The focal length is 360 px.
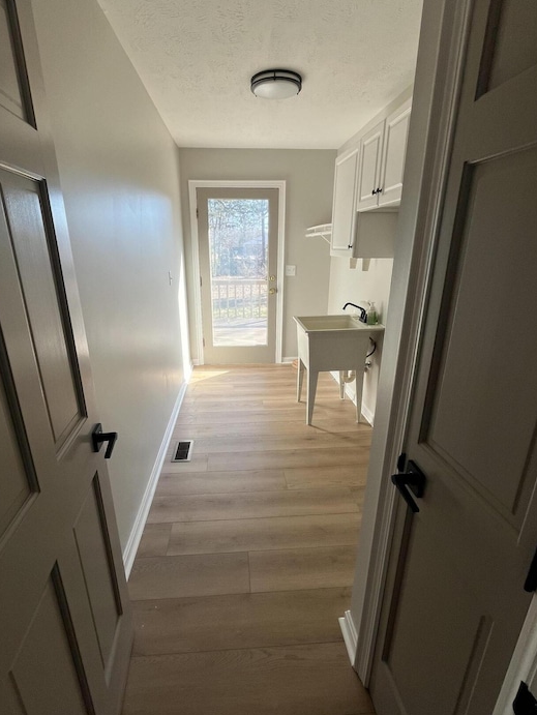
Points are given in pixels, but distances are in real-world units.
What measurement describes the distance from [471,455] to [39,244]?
3.42 ft

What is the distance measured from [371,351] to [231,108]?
2188 mm

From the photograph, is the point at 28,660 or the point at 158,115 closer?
the point at 28,660

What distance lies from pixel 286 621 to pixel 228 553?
444mm

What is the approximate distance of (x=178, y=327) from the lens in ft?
11.5

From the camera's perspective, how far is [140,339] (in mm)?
2126

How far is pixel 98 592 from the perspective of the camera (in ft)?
3.48

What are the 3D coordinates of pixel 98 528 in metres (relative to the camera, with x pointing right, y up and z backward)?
(-0.54, -0.55, -1.10)

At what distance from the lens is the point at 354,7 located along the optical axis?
159 cm

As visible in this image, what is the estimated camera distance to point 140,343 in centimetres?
213

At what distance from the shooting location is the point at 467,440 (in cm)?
76

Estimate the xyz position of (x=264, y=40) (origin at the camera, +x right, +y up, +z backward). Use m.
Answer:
(-0.03, 1.56, -1.82)

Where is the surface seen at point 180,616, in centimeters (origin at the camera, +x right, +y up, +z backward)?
(-39, -113, -151)

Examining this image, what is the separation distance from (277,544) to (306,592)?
0.30 metres

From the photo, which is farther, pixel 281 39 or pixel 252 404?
pixel 252 404

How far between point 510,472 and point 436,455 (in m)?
0.21

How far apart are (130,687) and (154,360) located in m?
1.75

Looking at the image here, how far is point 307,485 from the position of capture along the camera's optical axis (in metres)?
2.35

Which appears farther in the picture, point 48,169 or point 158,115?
point 158,115

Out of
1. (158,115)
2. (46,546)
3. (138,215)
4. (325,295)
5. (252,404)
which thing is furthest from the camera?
(325,295)

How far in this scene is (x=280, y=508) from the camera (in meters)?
2.14

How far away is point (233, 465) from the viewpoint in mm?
2552

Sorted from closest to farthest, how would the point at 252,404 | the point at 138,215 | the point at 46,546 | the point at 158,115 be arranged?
the point at 46,546 < the point at 138,215 < the point at 158,115 < the point at 252,404
